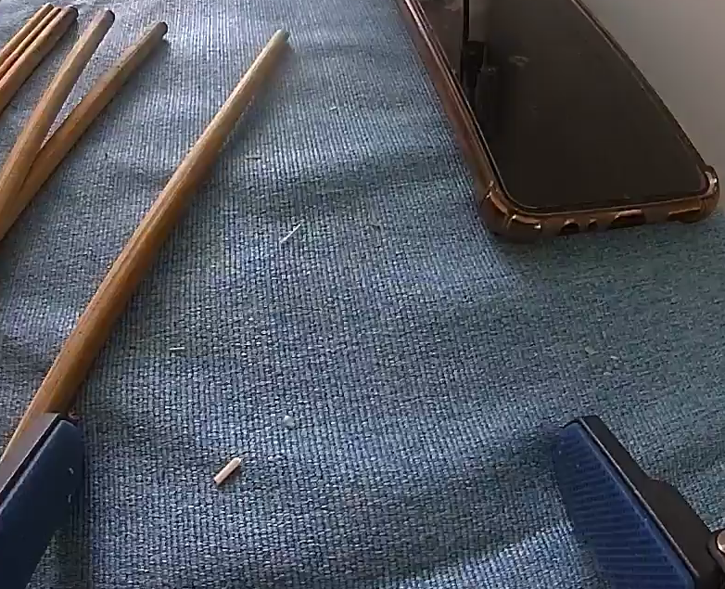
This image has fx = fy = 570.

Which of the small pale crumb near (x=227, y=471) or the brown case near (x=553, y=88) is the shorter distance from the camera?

small pale crumb

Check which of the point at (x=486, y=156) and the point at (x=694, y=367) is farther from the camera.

point at (x=486, y=156)

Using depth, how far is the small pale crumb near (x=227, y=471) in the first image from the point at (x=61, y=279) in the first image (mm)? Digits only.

68

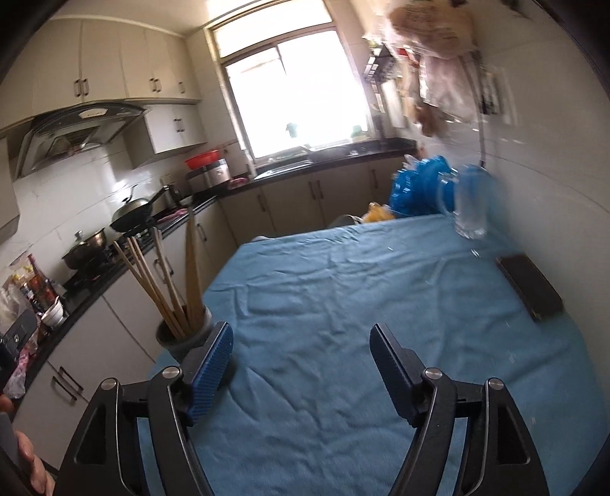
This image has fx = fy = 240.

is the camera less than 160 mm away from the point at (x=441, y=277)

nope

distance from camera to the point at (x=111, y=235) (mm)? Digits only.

1212

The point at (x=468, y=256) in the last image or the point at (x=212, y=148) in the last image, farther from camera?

point at (x=212, y=148) in the last image

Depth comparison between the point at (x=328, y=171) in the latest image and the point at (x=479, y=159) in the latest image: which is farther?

point at (x=328, y=171) in the latest image

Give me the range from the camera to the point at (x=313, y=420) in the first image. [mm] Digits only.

119

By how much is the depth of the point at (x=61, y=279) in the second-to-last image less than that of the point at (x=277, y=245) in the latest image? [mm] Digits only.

510

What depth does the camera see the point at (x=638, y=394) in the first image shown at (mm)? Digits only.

124

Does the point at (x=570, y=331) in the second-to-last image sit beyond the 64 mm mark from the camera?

yep

